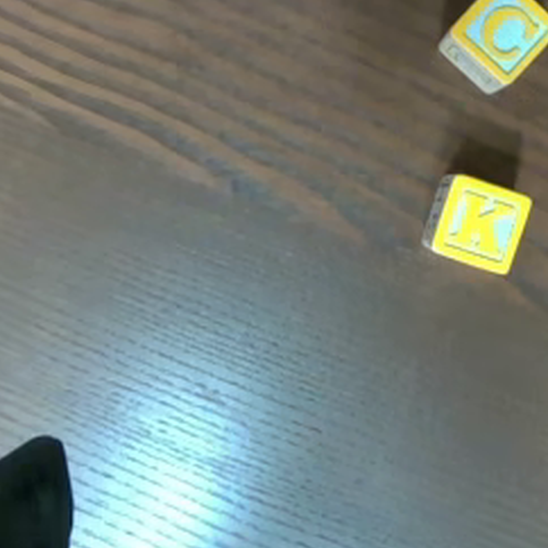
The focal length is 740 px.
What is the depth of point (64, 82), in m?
0.297
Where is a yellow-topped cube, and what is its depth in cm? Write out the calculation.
Pixel: (481, 211)
Endpoints: (434, 209), (520, 238)
Size in the image = sqrt((520 - 434)^2 + (238 - 209)^2) = 91 px
True size: about 3.3 cm
Depth = focal length * true size / size in the image = 740 * 3.3 / 91 = 26.8 cm
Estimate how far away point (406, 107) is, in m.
0.297
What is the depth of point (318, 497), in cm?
30.5
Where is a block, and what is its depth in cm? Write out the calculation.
Pixel: (494, 41)
Endpoints: (469, 9), (529, 64)
Size in the image = sqrt((529 - 469)^2 + (64 - 9)^2) = 81 px
True size: about 3.0 cm
Depth = focal length * true size / size in the image = 740 * 3.0 / 81 = 27.4 cm
